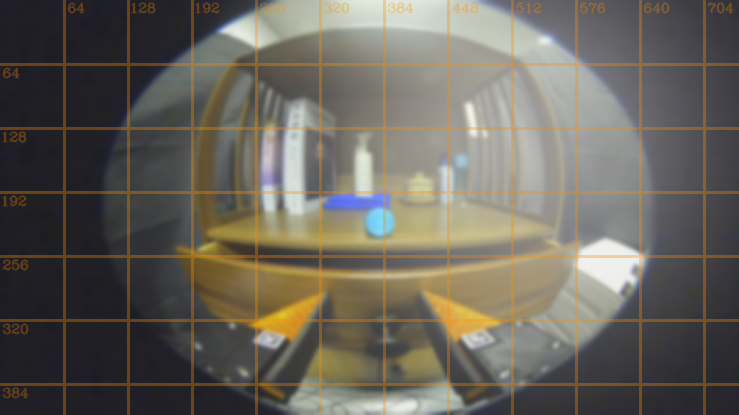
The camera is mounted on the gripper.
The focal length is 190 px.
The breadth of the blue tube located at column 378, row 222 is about 0.034 m.
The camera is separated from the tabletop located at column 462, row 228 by 0.250 m.
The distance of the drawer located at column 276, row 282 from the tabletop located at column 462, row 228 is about 0.242 m.
